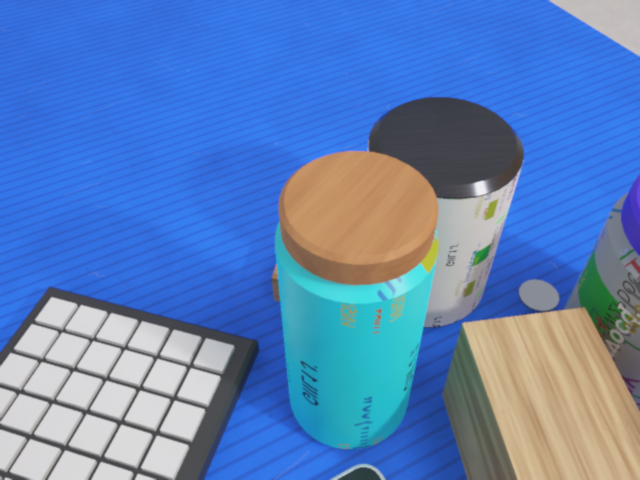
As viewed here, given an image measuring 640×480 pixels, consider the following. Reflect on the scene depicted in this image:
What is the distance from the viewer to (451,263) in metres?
0.309

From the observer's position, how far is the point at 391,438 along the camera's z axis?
312mm

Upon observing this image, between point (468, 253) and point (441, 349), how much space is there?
6.7 centimetres

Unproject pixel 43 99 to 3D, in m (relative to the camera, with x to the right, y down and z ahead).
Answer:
(-0.225, -0.115, 0.507)

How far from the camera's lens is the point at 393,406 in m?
0.283

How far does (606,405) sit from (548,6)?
46.8 centimetres

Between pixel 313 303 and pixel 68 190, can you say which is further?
pixel 68 190

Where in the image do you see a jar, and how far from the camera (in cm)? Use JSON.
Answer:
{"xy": [354, 291], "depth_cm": 21.3}

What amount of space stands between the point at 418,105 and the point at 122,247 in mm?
209

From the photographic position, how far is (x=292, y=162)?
0.452m

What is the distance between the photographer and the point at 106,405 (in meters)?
0.307

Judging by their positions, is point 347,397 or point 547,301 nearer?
point 347,397

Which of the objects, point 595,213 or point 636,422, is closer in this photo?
point 636,422

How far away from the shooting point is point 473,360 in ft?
0.879

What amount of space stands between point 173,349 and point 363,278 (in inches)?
6.23

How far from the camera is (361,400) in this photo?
26.5 centimetres

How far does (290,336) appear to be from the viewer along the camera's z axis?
0.837 feet

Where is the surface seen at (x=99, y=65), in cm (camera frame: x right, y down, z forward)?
(-19.1, -15.1, 54.0)
